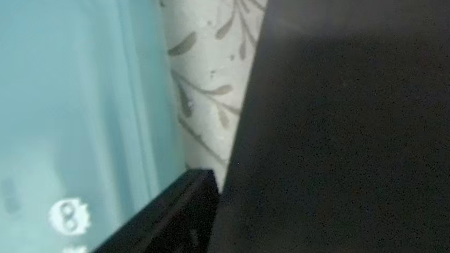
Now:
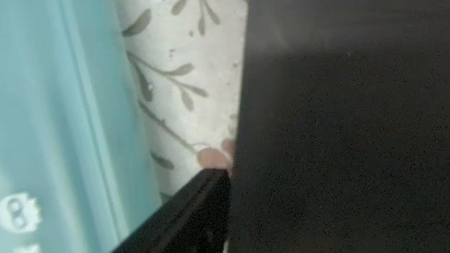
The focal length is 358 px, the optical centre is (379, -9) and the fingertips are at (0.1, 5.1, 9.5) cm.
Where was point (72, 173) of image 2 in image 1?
[121, 182]
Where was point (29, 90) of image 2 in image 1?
[87, 102]
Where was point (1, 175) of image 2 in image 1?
[56, 179]
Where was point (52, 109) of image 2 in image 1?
[106, 121]
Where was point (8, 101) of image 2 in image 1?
[67, 111]
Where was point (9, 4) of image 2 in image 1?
[72, 18]
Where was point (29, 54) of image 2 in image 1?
[90, 69]
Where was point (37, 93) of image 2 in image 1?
[93, 105]
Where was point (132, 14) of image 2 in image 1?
[178, 35]
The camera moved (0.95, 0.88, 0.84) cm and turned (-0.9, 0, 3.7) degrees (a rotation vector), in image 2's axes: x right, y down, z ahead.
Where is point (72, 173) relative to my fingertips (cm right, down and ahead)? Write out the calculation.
Match in image 1: (121, 182)
Lens distortion: small
With the camera's turn undone = (121, 182) rotated by (0.9, 0, -3.7) degrees = (136, 191)
Disparity in x = 136 - 72 = 64 px
Pixels from centre = 136 - 379 = -243 px
Depth = (focal length · move right - pixels from centre · move ahead) / disparity = (358 · 0.95 - (-243) · 0.84) / 64 = (340.1 - (-204.12)) / 64 = 544.22 / 64 = 8.5 cm
Right of the camera ≈ -7.3 cm
Down from the camera ≈ 4.0 cm
From the fingertips = (right, down, depth) - fingertips = (-7.3, 4.0, 8.5) - (0.1, 5.1, 9.5) = (-7.4, -1.1, -1.0) cm
Is that point where the fingertips would close? no
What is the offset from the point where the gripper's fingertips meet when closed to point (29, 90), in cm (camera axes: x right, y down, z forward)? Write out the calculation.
Match in image 1: (87, 102)
Lens distortion: small
With the camera's turn undone = (87, 102) rotated by (0.9, 0, -3.7) degrees = (96, 114)
Disparity in x = 96 - 29 = 67 px
Pixels from centre = 96 - 379 = -283 px
Depth = (focal length · move right - pixels from centre · move ahead) / disparity = (358 · 0.95 - (-283) · 0.84) / 67 = (340.1 - (-237.72)) / 67 = 577.82 / 67 = 8.6 cm
Right of the camera ≈ -8.5 cm
Down from the camera ≈ 2.2 cm
From the fingertips = (right, down, depth) - fingertips = (-8.5, 2.2, 8.6) - (0.1, 5.1, 9.5) = (-8.6, -2.9, -0.9) cm
Is that point where the fingertips would close? no
